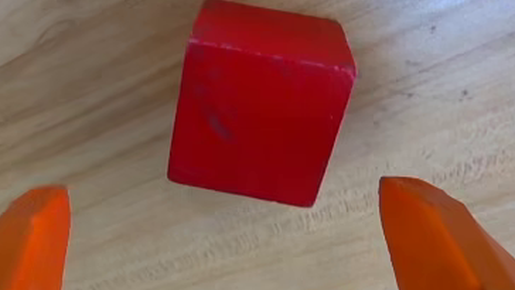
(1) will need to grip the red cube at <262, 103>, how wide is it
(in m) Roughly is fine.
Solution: approximately 0.04 m
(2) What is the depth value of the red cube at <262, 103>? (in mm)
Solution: approximately 133 mm
